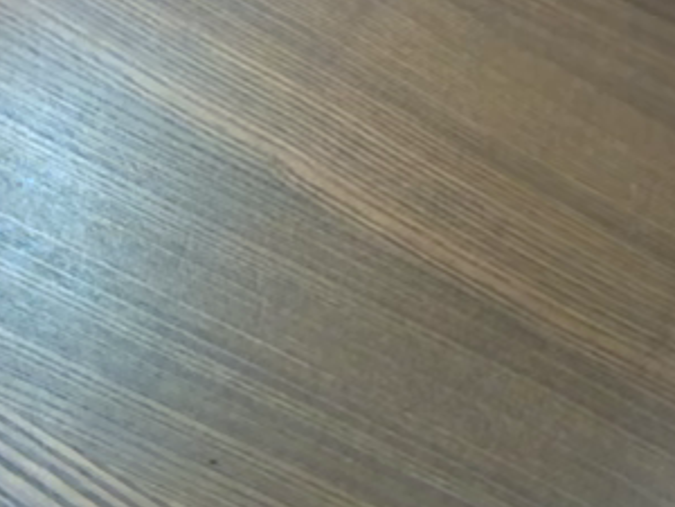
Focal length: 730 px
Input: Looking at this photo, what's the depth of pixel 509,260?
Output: The camera is 11.1 inches from pixel 509,260.
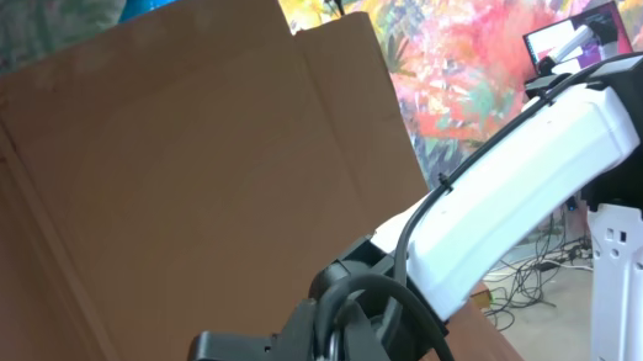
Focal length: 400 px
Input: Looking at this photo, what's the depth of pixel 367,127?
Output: The camera is 32.2 inches from pixel 367,127.
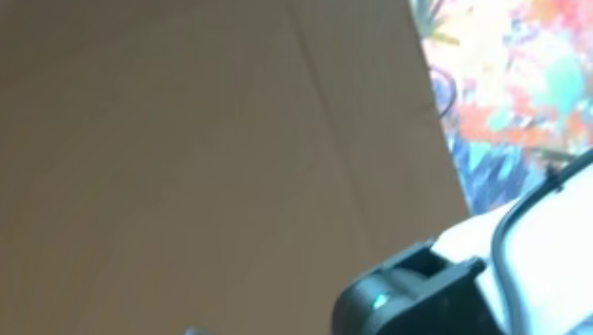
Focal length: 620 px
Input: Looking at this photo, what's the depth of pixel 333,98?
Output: The camera is 33.0 inches from pixel 333,98.
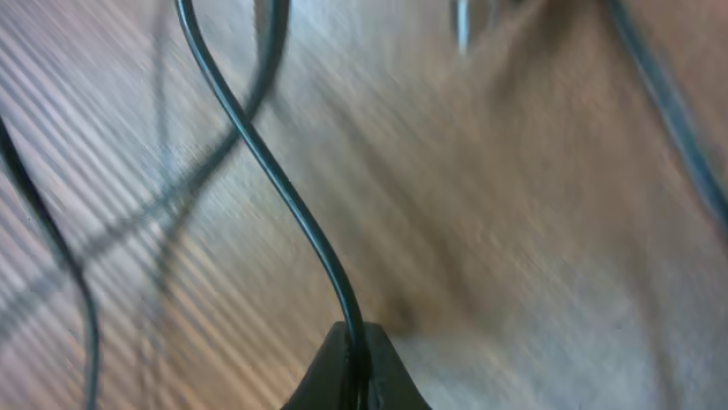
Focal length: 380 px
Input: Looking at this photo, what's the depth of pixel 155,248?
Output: The camera is 4.6 inches from pixel 155,248.
